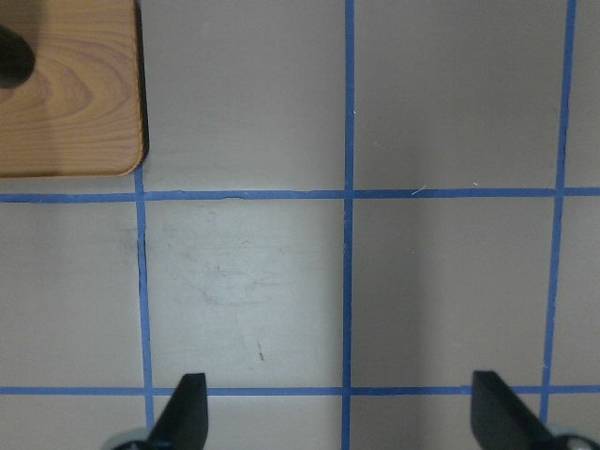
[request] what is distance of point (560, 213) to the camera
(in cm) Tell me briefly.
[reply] Seen from the camera, point (560, 213) lies at a depth of 49.9 cm.
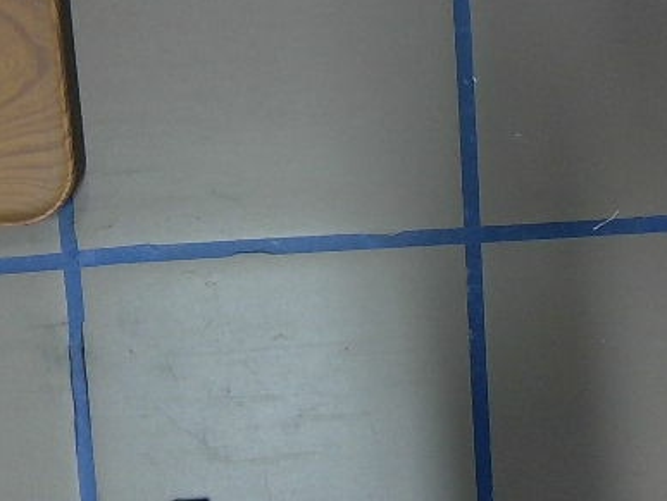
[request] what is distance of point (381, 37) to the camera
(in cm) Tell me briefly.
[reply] Seen from the camera, point (381, 37) lies at a depth of 46.8 cm.
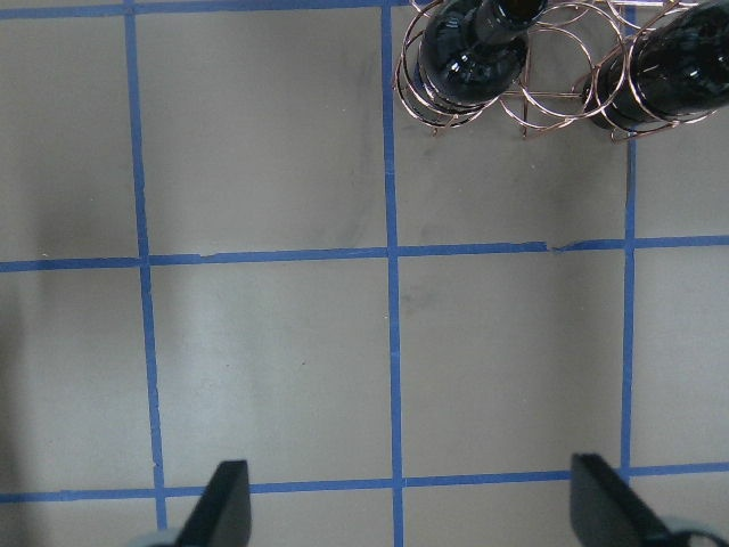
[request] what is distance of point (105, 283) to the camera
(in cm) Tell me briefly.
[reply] Seen from the camera, point (105, 283) lies at a depth of 52.0 cm.
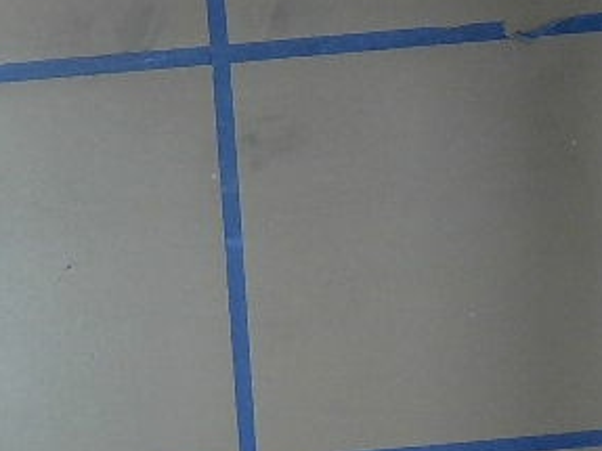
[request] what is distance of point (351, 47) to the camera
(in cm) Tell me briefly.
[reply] Seen from the camera, point (351, 47) lies at a depth of 52.3 cm.
